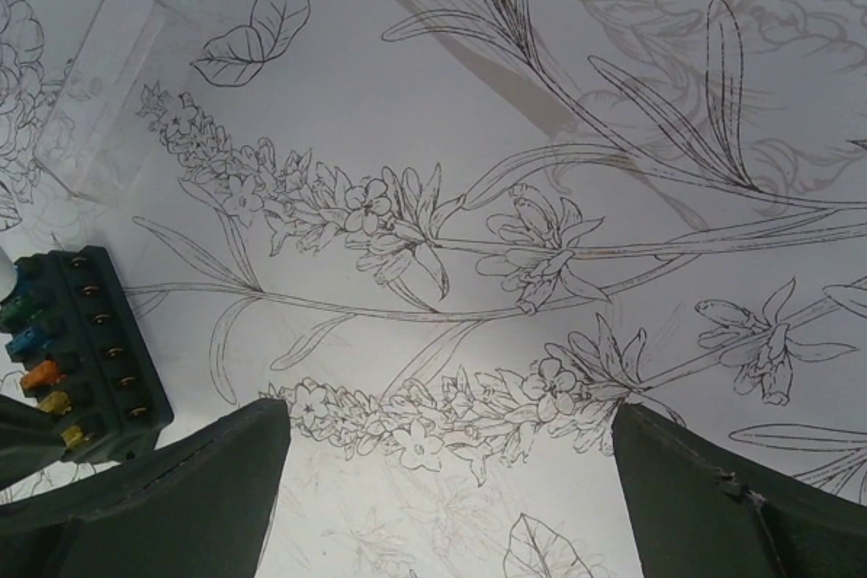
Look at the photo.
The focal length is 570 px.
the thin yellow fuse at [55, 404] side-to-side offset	Left by 0.165 m.
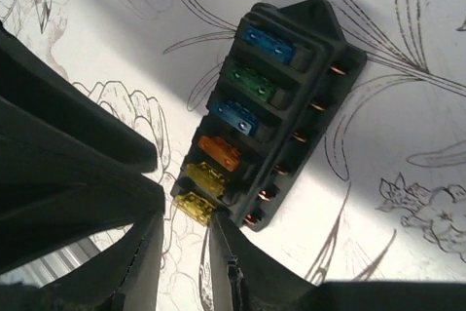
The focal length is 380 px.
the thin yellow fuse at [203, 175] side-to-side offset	Right by 0.011 m.
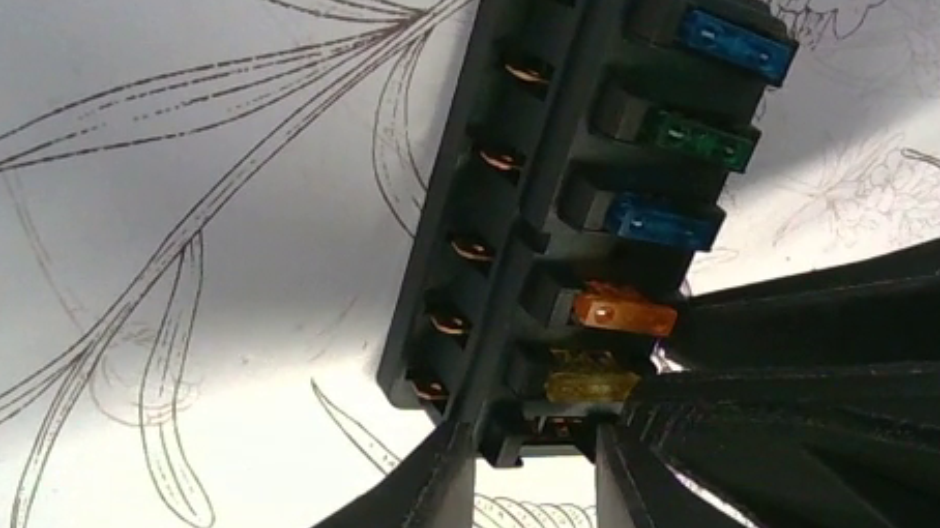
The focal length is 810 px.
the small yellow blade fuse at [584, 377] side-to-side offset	Right by 0.014 m.
